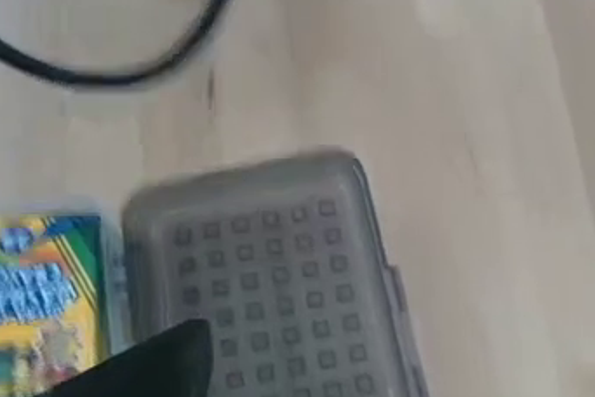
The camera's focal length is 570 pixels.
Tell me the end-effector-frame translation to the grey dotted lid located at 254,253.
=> Left by 6.6 cm, down by 5.2 cm, forward by 20.8 cm.
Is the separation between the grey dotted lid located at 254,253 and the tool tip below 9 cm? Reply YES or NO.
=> NO.
